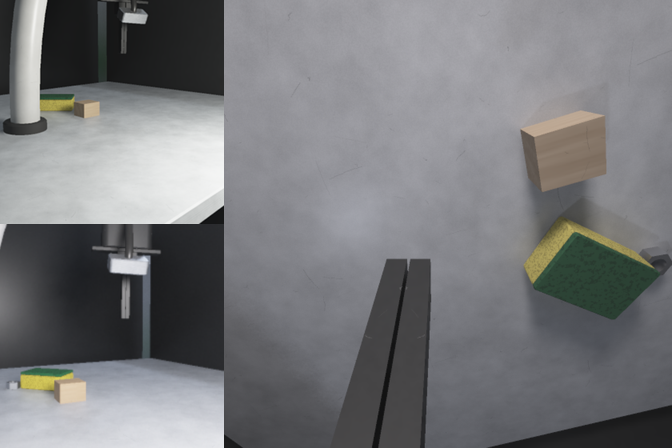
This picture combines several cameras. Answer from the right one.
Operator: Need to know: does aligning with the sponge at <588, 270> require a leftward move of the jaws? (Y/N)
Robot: N
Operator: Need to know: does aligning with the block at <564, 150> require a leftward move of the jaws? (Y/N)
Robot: N
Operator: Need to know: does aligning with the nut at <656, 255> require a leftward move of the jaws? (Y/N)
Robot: N
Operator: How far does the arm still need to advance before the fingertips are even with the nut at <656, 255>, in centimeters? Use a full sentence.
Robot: The forward offset of the nut at <656, 255> from the gripper's fingertips along the tool axis is 14.2 cm.
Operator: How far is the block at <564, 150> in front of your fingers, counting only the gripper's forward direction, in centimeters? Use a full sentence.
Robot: The approach depth from the fingertips to the block at <564, 150> is about 11.7 cm.
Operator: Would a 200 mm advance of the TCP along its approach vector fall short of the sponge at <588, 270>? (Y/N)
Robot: N
